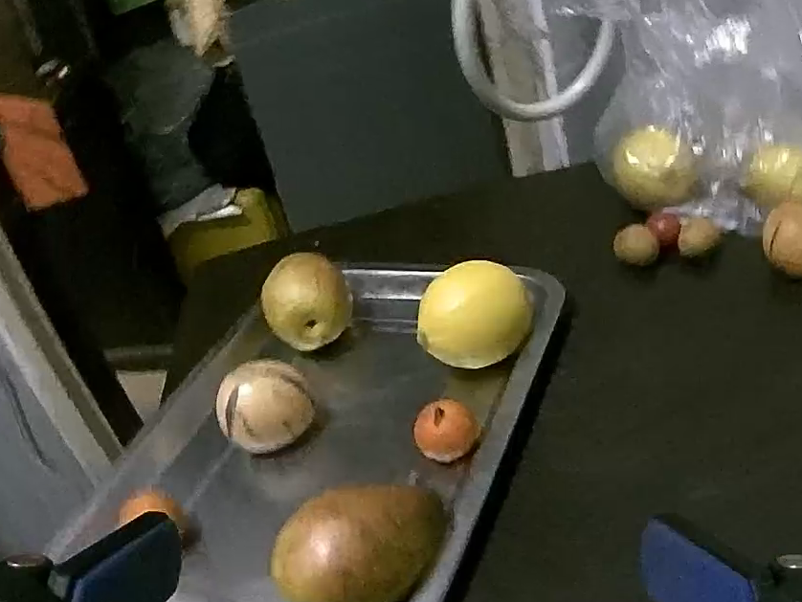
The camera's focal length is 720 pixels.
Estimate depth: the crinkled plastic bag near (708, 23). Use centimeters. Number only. 38.8
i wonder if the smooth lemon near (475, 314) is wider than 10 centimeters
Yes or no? No.
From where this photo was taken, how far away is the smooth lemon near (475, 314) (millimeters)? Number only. 361
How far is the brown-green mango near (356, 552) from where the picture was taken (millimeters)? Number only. 255
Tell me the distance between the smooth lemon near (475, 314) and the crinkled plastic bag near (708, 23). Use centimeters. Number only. 24.3
